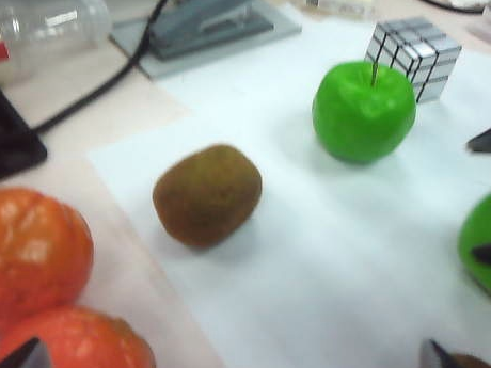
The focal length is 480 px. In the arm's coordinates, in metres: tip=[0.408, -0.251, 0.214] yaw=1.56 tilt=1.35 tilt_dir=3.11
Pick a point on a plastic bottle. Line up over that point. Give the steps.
Plastic bottle: at (3, 30)
Going straight down, the gripper lands: below the picture
Gap right in the picture ≈ -0.190 m
Gap up in the picture ≈ 0.283 m
Picture right, in the arm's axes = (cos(yaw), sin(yaw)) = (cos(1.56), sin(1.56)) = (0.011, 1.000)
Picture up, in the arm's axes = (-sin(yaw), cos(yaw)) = (-1.000, 0.011)
Move = gap right · picture right + gap up · picture up = -0.190 · (0.011, 1.000) + 0.283 · (-1.000, 0.011) = (-0.285, -0.187) m
Goal = tip + move = (0.408, -0.251) + (-0.285, -0.187) = (0.123, -0.438) m
Length of the move = √((-0.285)² + (-0.187)²) = 0.341 m
Lined up before the move (within 0.02 m)? 0.341 ≥ 0.02, so no
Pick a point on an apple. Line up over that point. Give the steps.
Apple: at (363, 111)
Going straight down, the gripper lands: below the picture
Gap right in the picture ≈ 0.077 m
Gap up in the picture ≈ 0.231 m
Picture right, in the arm's axes = (cos(yaw), sin(yaw)) = (cos(1.56), sin(1.56)) = (0.011, 1.000)
Picture up, in the arm's axes = (-sin(yaw), cos(yaw)) = (-1.000, 0.011)
Move = gap right · picture right + gap up · picture up = 0.077 · (0.011, 1.000) + 0.231 · (-1.000, 0.011) = (-0.230, 0.080) m
Goal = tip + move = (0.408, -0.251) + (-0.230, 0.080) = (0.178, -0.171) m
Length of the move = √((-0.230)² + 0.080²) = 0.244 m
Lined up before the move (within 0.02 m)? 0.244 ≥ 0.02, so no
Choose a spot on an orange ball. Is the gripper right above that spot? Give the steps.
Orange ball: at (8, 257)
Going straight down, the gripper lands: below the picture
Gap right in the picture ≈ -0.106 m
Gap up in the picture ≈ 0.086 m
Picture right, in the arm's axes = (cos(yaw), sin(yaw)) = (cos(1.56), sin(1.56)) = (0.011, 1.000)
Picture up, in the arm's axes = (-sin(yaw), cos(yaw)) = (-1.000, 0.011)
Move = gap right · picture right + gap up · picture up = -0.106 · (0.011, 1.000) + 0.086 · (-1.000, 0.011) = (-0.087, -0.105) m
Goal = tip + move = (0.408, -0.251) + (-0.087, -0.105) = (0.321, -0.356) m
Length of the move = √((-0.087)² + (-0.105)²) = 0.136 m
Lined up (within 0.02 m)? 0.136 ≥ 0.02, so no
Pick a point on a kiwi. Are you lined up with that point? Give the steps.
Kiwi: at (206, 194)
Going straight down, the gripper lands: below the picture
Gap right in the picture ≈ -0.026 m
Gap up in the picture ≈ 0.153 m
Picture right, in the arm's axes = (cos(yaw), sin(yaw)) = (cos(1.56), sin(1.56)) = (0.011, 1.000)
Picture up, in the arm's axes = (-sin(yaw), cos(yaw)) = (-1.000, 0.011)
Move = gap right · picture right + gap up · picture up = -0.026 · (0.011, 1.000) + 0.153 · (-1.000, 0.011) = (-0.153, -0.024) m
Goal = tip + move = (0.408, -0.251) + (-0.153, -0.024) = (0.255, -0.275) m
Length of the move = √((-0.153)² + (-0.024)²) = 0.155 m
Lined up (within 0.02 m)? 0.155 ≥ 0.02, so no
